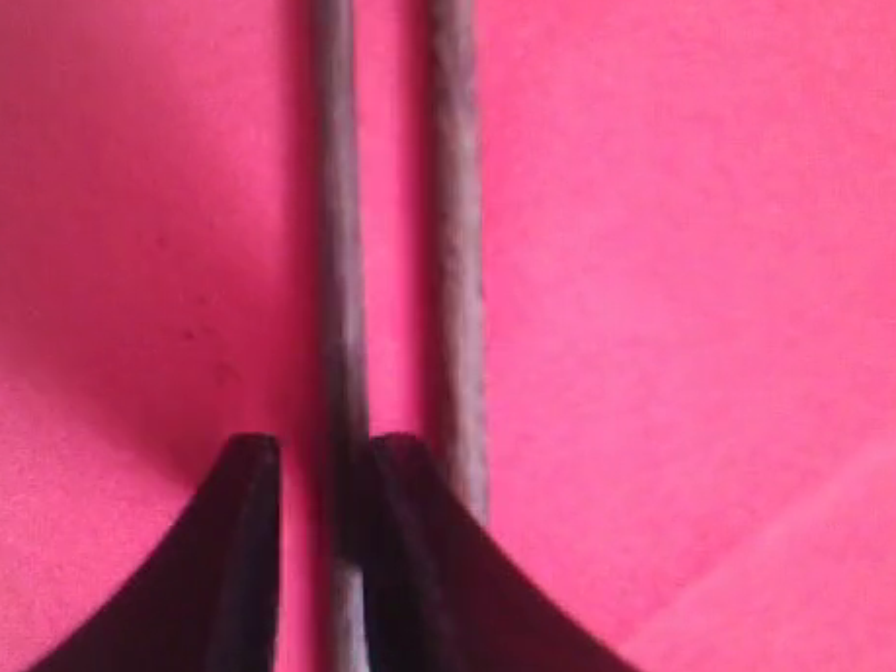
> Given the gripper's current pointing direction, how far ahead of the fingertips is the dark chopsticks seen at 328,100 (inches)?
1.1 in in the pointing direction.
